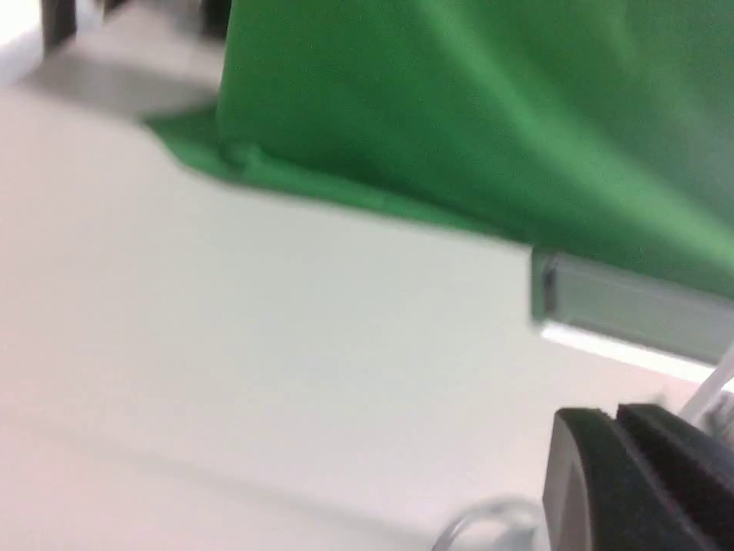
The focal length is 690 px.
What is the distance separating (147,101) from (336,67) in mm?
237

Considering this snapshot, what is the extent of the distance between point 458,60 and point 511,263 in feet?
0.61

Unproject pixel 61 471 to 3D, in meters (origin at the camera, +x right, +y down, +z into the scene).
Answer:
(-0.172, 0.110, 0.384)

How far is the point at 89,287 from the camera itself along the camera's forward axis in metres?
0.50

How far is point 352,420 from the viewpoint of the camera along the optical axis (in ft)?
1.49

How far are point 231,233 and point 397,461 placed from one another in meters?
0.25

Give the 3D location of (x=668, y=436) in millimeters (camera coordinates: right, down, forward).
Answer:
(45, 24, 104)

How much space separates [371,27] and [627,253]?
1.018ft

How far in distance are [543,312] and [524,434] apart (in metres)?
0.14

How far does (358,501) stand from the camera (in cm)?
40.9

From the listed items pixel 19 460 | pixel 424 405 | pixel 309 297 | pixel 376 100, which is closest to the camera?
pixel 19 460

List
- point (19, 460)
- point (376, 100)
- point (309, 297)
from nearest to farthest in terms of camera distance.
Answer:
point (19, 460), point (309, 297), point (376, 100)

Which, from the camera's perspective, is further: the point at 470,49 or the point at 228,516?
the point at 470,49

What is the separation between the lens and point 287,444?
429 mm

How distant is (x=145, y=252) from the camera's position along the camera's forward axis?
1.773 ft

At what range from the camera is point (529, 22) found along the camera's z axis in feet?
1.84

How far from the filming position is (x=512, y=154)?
61.4 centimetres

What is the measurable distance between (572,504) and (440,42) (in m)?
0.52

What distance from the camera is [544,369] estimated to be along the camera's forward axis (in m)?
0.53

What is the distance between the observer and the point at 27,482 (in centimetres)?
37.5

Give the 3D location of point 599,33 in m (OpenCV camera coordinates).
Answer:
(0.182, -0.190, 0.554)

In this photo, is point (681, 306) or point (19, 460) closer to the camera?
point (19, 460)

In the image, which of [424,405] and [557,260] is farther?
[557,260]
